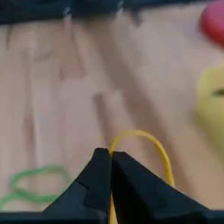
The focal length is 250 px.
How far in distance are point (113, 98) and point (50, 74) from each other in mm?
111

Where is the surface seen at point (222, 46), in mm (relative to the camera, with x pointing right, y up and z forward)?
(193, 115, 462)

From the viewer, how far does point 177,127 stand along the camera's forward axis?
34.6 centimetres

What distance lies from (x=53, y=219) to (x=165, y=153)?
29.7cm

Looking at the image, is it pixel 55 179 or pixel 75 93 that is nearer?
pixel 55 179

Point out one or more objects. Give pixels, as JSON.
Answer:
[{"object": "yellow rubber band", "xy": [142, 149]}]

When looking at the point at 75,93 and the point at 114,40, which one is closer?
the point at 75,93

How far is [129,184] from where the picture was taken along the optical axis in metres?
0.074

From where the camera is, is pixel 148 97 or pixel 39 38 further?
pixel 39 38

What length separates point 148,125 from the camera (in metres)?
0.346

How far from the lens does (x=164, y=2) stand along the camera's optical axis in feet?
1.779

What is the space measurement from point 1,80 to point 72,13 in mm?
206

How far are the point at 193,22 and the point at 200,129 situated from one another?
0.263 meters

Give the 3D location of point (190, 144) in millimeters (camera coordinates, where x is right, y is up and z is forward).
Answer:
(99, -42, 330)

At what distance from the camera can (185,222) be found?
42 millimetres

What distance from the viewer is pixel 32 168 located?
0.966 ft

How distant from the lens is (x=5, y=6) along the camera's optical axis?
0.468 meters

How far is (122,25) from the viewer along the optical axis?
1.617 ft
